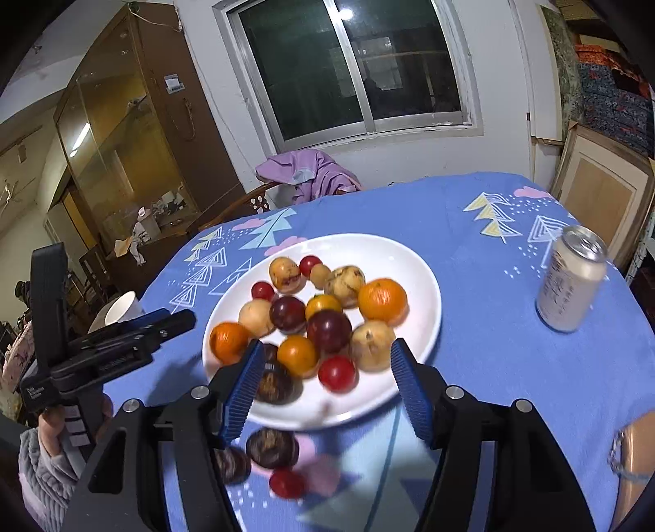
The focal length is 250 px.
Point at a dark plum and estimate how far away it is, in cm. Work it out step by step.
Position in the image: (328, 331)
Endpoints: (317, 311), (342, 351)
Size in the image = √((342 - 317)² + (351 - 311)²) = 47 px
Actual size ≈ 3.9 cm
Distance from the camera = focal length × actual size / size in the image = 250 × 3.9 / 47 = 20.7 cm
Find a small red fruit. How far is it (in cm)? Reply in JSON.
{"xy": [287, 482], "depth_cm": 13.7}
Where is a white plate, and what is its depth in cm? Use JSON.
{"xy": [421, 270], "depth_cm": 25.2}
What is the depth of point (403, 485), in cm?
13.2
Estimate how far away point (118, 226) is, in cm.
133.9
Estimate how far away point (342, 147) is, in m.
1.20
